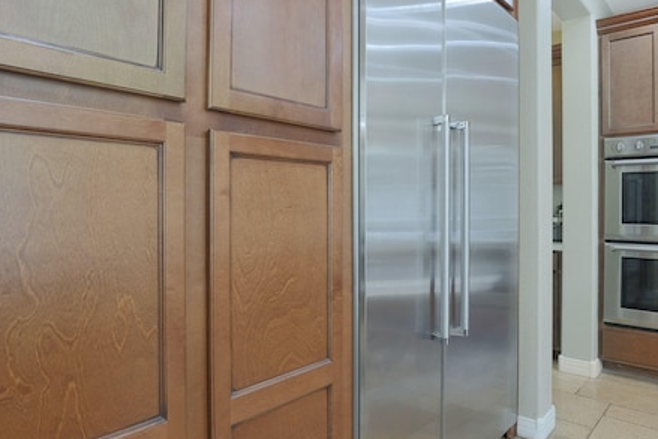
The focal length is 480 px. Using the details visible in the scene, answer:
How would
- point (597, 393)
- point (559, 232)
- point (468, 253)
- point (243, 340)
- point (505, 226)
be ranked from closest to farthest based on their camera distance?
point (243, 340) < point (468, 253) < point (505, 226) < point (597, 393) < point (559, 232)

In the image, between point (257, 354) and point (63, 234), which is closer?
point (63, 234)

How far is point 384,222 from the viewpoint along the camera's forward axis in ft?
5.01

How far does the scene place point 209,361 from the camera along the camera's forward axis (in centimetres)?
106

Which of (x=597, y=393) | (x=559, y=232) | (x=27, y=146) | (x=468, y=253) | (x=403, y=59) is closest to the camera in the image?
(x=27, y=146)

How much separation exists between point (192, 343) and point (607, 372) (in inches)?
136

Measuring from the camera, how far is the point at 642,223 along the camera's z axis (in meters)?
3.18

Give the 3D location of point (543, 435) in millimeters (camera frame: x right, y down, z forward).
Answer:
(1132, 1137, 2458)

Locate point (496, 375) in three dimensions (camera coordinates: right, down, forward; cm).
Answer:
(80, 74, 224)

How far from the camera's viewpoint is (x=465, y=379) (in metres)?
1.98

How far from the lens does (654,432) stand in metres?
2.50

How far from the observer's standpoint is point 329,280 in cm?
133

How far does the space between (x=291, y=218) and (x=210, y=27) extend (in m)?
0.47

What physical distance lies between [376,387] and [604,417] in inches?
78.0

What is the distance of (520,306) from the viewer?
245 centimetres

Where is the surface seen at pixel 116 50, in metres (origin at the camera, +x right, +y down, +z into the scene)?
(-0.38, -0.31, 0.90)

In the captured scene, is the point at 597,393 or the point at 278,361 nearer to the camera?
the point at 278,361

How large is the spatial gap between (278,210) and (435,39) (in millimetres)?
1002

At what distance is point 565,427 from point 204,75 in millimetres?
2654

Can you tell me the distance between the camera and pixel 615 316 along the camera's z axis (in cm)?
333

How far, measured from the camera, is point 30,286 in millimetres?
817

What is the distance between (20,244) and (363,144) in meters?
0.91

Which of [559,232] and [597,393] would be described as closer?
[597,393]
